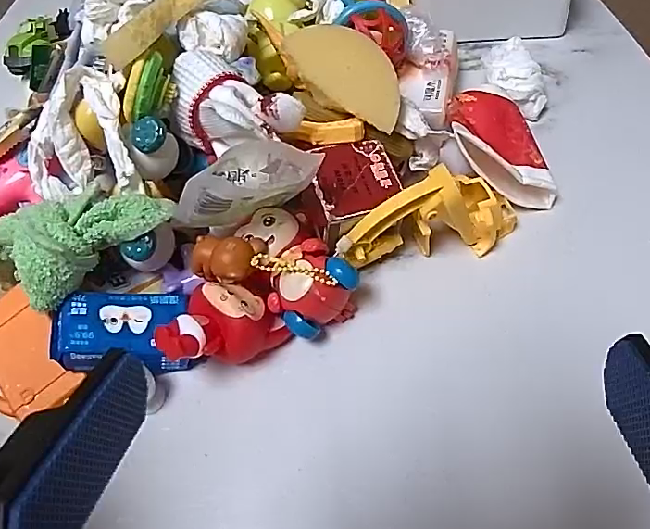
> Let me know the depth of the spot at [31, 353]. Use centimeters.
Looks like 31.3 cm.
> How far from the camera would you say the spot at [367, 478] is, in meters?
0.286 m, roughly.
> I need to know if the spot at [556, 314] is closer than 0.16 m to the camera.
nope
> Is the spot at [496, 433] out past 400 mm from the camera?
nope
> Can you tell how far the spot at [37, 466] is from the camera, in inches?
The depth is 3.1 in.
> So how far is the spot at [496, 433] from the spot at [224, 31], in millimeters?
It comes to 301 mm.
